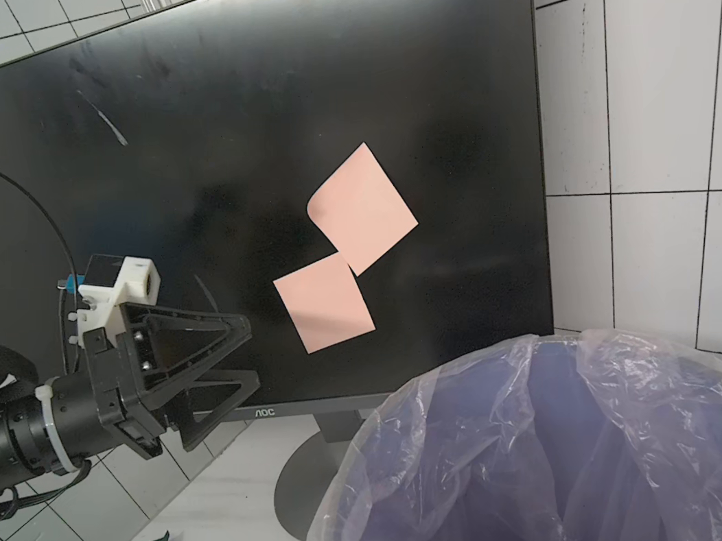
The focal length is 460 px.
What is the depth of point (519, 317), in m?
0.42
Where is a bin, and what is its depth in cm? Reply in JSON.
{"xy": [559, 459], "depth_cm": 35.6}
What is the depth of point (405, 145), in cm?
37.3
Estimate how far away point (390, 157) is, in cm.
37.8
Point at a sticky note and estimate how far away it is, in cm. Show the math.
Location: (357, 210)
Edge pixels: (332, 174), (391, 246)
Size in the image = √((391 − 332)² + (246 − 174)²) = 93 px
Real size ≈ 7.6 cm
Depth = focal length × real size ÷ size in the image = 460 × 7.6 ÷ 93 = 37.6 cm
